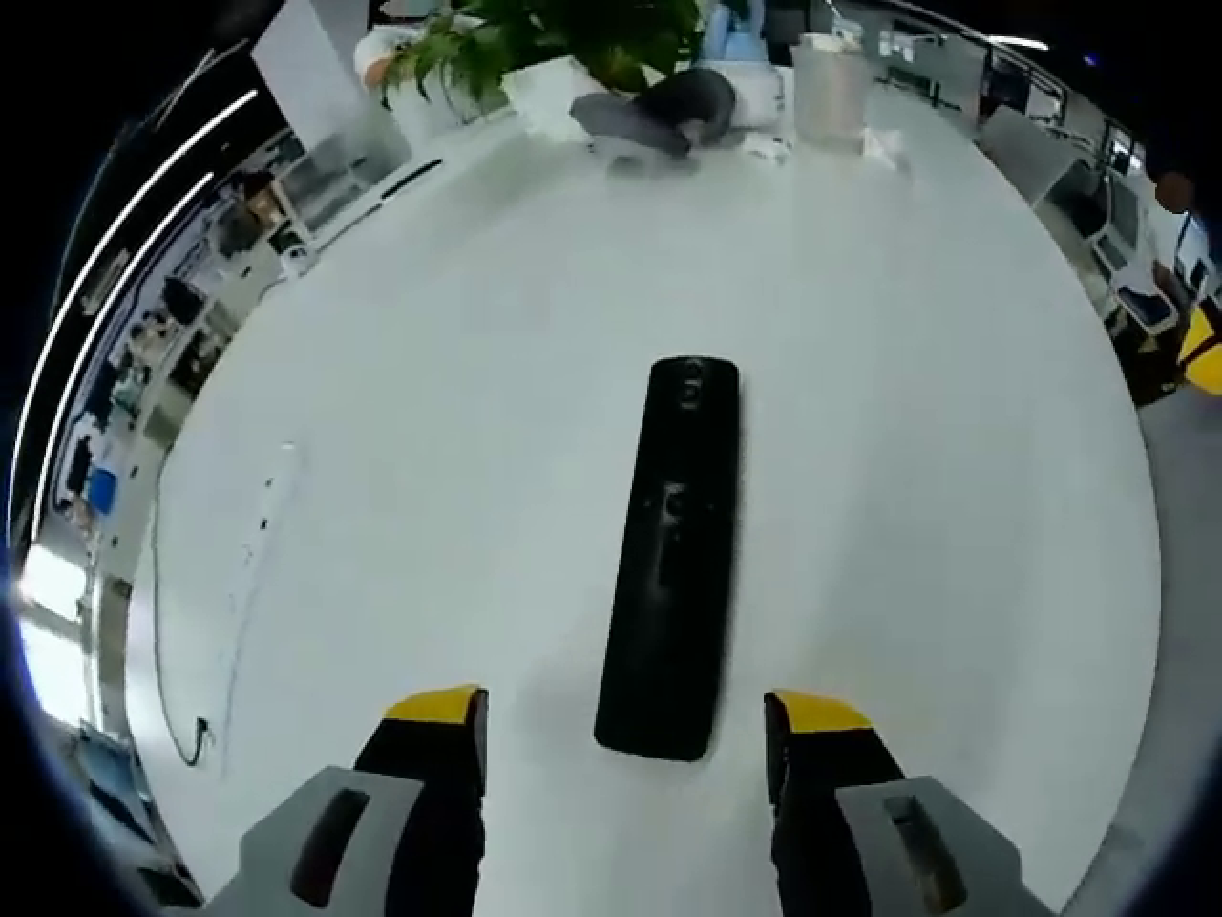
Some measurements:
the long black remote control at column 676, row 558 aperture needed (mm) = 37
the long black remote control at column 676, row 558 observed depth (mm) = 131
